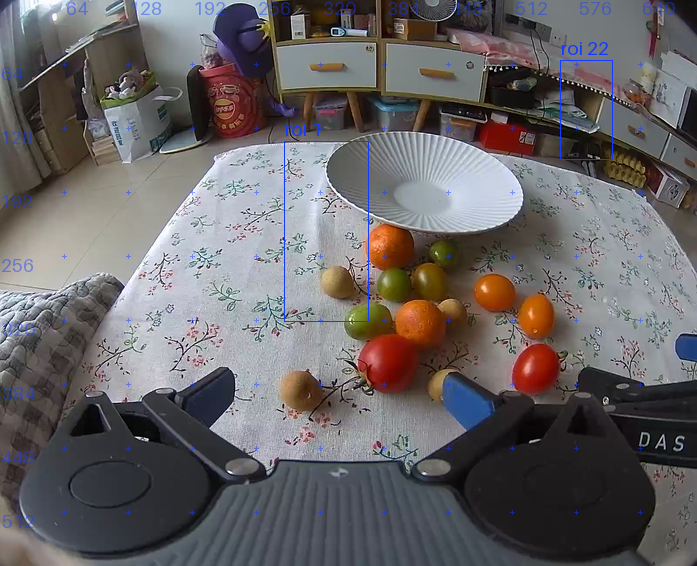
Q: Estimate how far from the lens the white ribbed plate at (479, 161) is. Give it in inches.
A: Around 13.4 in.
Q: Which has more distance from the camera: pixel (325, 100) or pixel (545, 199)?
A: Pixel (325, 100).
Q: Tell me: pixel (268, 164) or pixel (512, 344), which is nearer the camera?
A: Pixel (512, 344).
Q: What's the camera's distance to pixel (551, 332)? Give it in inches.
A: Around 9.2 in.
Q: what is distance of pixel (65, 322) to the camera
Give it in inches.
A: Around 8.9 in.
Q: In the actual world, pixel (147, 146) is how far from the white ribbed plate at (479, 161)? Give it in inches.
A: Around 58.7 in.
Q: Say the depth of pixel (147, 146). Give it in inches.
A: Around 47.8 in.
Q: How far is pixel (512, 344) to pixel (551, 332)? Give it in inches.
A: Around 1.8 in.
